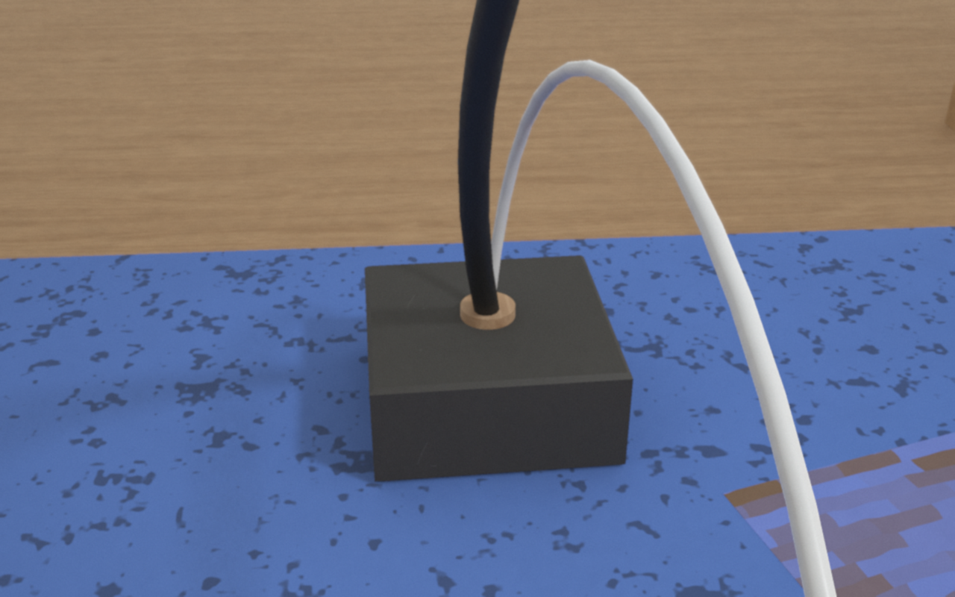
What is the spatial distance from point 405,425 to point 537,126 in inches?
111.27

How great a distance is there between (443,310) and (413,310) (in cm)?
1.3

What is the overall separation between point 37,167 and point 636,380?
276.3cm

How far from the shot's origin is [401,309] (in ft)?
1.560

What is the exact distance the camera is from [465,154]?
35.9 cm

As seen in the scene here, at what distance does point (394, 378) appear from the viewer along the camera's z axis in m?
0.430

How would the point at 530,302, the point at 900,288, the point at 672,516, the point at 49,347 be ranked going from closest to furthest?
the point at 672,516 < the point at 530,302 < the point at 49,347 < the point at 900,288

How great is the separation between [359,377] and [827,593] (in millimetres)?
351

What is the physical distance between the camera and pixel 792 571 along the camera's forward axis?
405mm

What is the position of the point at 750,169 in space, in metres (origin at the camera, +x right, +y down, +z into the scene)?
(0.739, -0.351, 2.932)

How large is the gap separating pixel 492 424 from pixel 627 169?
255.3cm

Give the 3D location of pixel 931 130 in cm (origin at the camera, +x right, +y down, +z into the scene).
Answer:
(133.2, -49.4, 317.4)

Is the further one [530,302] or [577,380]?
[530,302]

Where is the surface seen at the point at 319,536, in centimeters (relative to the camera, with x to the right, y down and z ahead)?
(-6.1, 9.2, 42.1)

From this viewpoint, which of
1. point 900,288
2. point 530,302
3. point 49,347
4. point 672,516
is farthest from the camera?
point 900,288

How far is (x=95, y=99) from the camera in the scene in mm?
3384

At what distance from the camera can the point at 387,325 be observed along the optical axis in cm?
46.4

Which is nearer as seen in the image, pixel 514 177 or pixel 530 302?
pixel 514 177

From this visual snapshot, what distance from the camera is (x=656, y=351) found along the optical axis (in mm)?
533

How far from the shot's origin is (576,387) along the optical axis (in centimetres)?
43.2

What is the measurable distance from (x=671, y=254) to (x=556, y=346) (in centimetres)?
19.2

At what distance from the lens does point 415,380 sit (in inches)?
16.89
